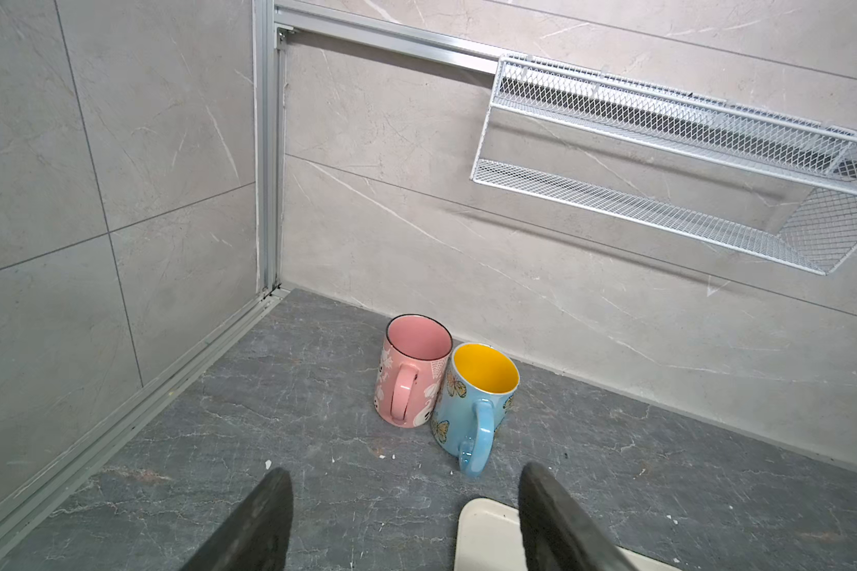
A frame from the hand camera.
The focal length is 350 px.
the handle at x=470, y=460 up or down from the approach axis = down
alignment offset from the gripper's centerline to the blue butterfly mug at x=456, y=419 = 6.2 cm right, then 22.0 cm down
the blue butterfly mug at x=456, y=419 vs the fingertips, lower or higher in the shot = higher
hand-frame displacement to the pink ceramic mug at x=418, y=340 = 2.1 cm right, then 17.7 cm down, then 33.4 cm forward
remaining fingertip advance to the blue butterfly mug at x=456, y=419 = 24.1 cm
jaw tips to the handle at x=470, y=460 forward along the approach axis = 19.2 cm
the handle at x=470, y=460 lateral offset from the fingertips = 7.1 cm right
